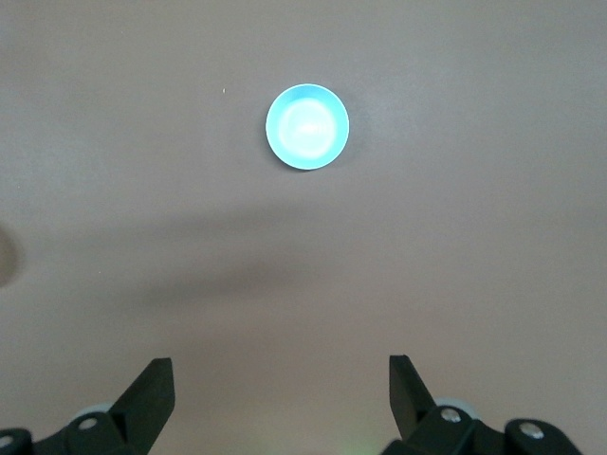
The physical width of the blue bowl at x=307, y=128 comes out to 4.8 inches.
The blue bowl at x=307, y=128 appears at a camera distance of 22.0 inches.
